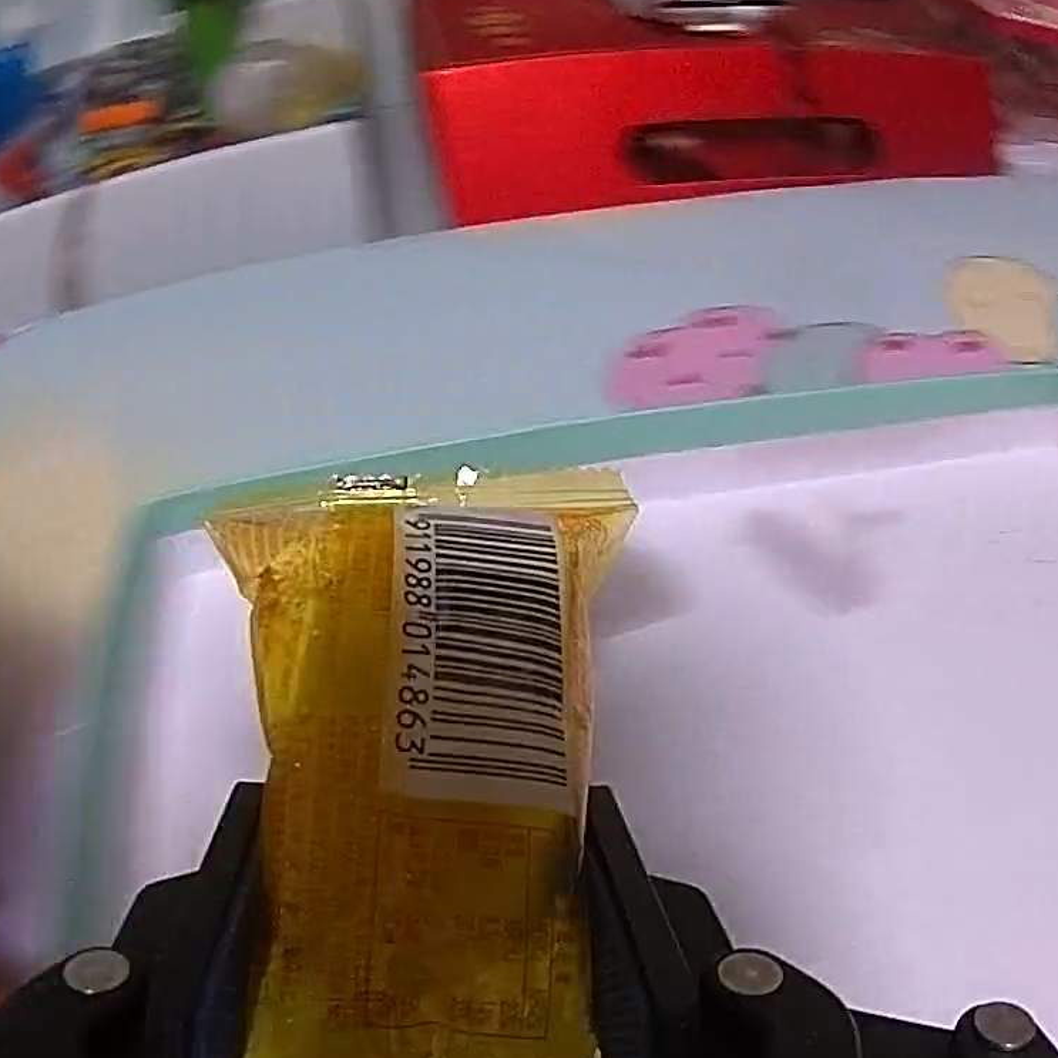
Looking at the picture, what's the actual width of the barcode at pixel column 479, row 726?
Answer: Maybe 2 centimeters.
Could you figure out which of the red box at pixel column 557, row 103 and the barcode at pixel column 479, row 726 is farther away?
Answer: I'd go with the red box.
